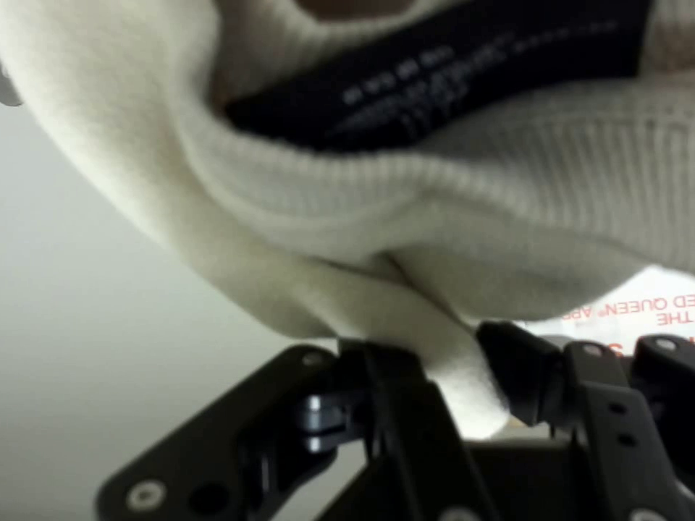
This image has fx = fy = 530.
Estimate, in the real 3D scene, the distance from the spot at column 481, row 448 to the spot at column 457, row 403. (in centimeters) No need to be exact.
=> 3 cm.
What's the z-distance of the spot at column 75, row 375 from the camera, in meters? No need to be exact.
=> 0.87 m.
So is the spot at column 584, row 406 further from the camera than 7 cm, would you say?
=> Yes.
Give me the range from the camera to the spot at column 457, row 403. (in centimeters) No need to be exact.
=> 13 cm.
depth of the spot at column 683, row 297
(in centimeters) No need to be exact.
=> 61 cm.
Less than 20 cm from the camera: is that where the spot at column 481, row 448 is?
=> Yes.
